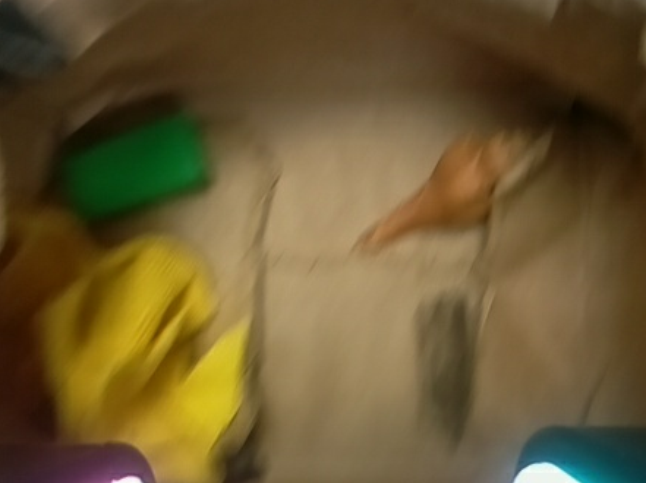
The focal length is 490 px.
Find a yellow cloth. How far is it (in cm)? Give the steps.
Location: (129, 384)
Opposite edges: (41, 333), (242, 381)
Size in pixels = sqrt((242 - 41)^2 + (381 - 333)^2) = 207 px
Actual size ≈ 7.9 cm
Distance = focal length * actual size / size in pixels = 490 * 7.9 / 207 = 18.7 cm
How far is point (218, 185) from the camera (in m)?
0.228
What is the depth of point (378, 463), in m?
0.230
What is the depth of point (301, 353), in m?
0.230
